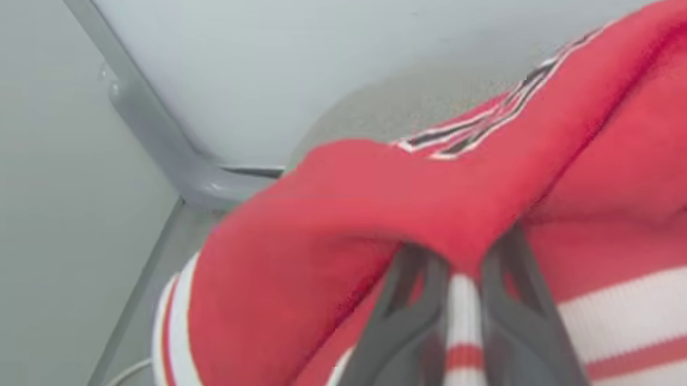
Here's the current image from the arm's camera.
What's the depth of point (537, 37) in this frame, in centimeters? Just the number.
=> 51.6
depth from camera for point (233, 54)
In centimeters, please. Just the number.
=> 67.3
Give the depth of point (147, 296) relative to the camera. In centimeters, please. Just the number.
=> 73.3
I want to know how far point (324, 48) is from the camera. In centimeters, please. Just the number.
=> 61.9
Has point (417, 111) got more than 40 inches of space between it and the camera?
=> Nope.
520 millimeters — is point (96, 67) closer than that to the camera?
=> Nope.
